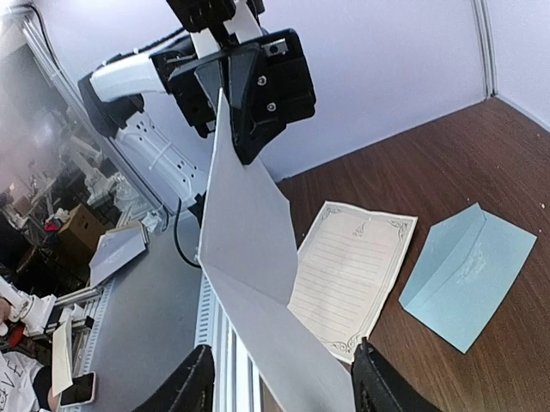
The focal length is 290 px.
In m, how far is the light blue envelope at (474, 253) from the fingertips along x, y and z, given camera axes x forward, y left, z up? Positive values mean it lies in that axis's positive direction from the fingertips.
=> (0.275, -0.293, -0.020)
